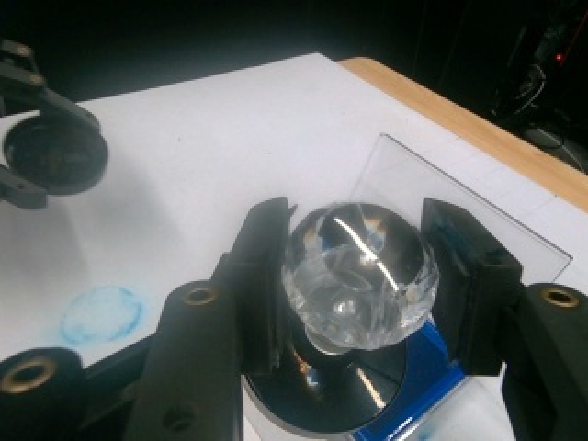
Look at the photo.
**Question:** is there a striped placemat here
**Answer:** no

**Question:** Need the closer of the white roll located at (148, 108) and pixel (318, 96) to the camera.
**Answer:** not in view

